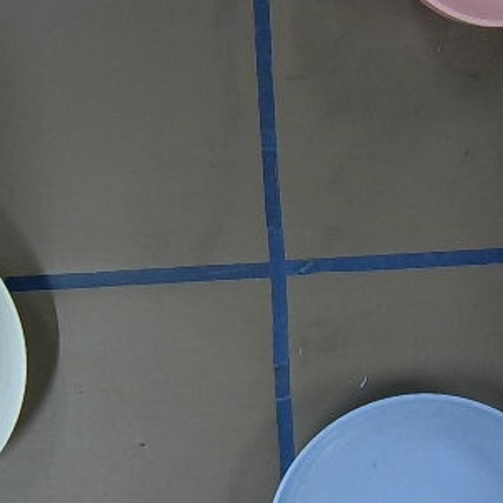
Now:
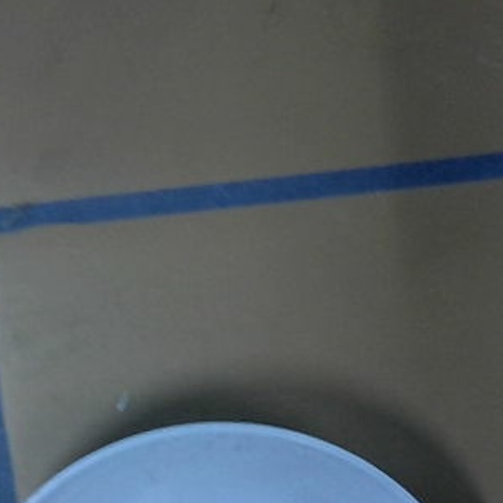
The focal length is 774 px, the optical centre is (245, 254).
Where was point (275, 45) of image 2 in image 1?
[467, 175]
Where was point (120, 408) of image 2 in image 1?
[361, 386]
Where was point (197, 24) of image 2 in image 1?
[423, 160]
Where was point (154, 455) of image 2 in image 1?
[384, 414]
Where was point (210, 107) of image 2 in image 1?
[428, 208]
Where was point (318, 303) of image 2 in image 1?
[484, 327]
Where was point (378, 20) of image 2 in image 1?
out of view
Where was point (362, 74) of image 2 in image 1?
out of view
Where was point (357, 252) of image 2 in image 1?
out of view
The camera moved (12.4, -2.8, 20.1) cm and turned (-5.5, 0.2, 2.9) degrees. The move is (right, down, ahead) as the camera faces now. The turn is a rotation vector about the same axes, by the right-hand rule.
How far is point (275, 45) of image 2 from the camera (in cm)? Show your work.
Same point in image 1: (467, 175)
Lens distortion: small
Corrected for the turn = (467, 175) rotated by (5.5, -0.2, -2.9) degrees = (461, 88)
Shift in x = 461 − 275 = 186 px
Pixels from centre = 461 − 245 = 216 px
Depth = (focal length × move right − pixels from centre × move ahead) / shift = (774 × 12.4 − 216 × 20.1) / 186 = (9597.6 − 4341.6) / 186 = 5256 / 186 = 28.3 cm
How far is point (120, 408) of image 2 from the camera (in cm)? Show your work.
Same point in image 1: (361, 386)
Lens distortion: small
Corrected for the turn = (361, 386) rotated by (5.5, -0.2, -2.9) degrees = (362, 305)
Shift in x = 362 − 120 = 242 px
Pixels from centre = 362 − 245 = 117 px
Depth = (focal length × move right − pixels from centre × move ahead) / shift = (774 × 12.4 − 117 × 20.1) / 242 = (9597.6 − 2351.7) / 242 = 7245.9 / 242 = 29.9 cm
